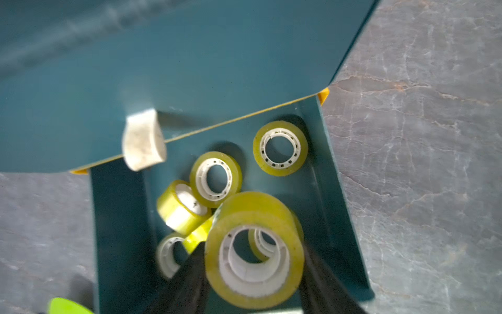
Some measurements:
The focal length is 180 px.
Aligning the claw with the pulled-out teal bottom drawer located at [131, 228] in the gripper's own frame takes 111mm to the left and 41mm down.
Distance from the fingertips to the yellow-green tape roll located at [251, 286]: 17mm.
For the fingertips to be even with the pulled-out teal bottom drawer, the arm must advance 51mm.
